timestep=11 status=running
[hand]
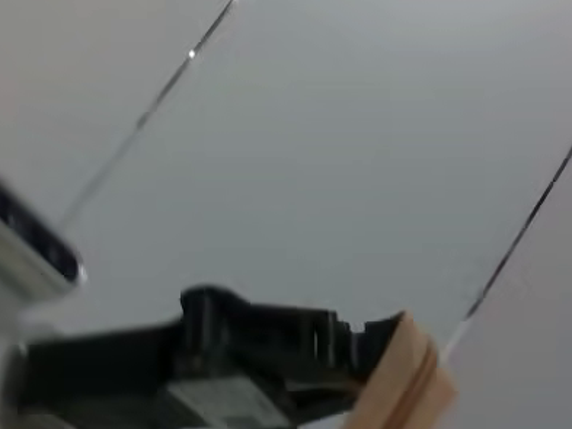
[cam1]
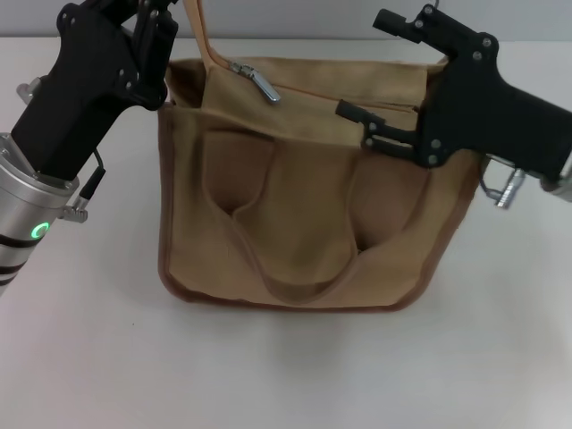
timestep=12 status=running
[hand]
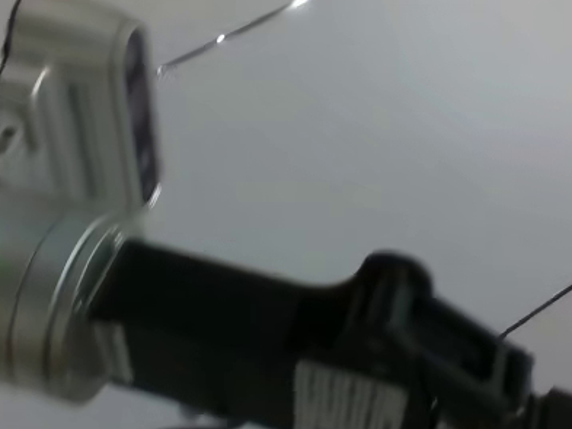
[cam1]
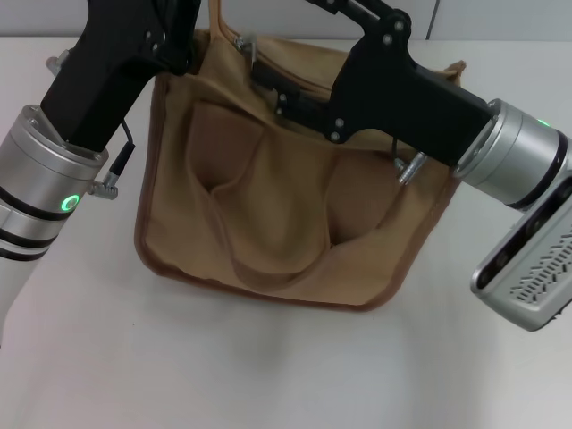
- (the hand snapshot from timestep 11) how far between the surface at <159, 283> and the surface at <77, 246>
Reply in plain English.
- It's about 8.1 cm.
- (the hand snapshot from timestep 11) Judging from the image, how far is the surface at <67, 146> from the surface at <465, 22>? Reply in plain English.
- Looks like 42.4 cm.
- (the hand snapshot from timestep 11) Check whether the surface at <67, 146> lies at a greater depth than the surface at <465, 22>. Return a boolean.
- False
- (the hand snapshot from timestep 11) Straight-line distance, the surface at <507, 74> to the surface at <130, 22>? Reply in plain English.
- It's about 39.9 cm.
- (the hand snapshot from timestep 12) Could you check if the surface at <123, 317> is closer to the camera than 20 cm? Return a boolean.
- False
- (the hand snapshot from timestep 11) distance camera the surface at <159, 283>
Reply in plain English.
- 80.8 cm from the camera.
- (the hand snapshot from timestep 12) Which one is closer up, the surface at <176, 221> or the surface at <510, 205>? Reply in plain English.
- The surface at <176, 221>, I think.
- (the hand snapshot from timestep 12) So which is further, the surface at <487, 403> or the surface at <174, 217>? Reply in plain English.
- I think the surface at <174, 217>.
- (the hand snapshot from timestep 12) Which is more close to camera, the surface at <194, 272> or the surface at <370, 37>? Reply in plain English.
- the surface at <194, 272>
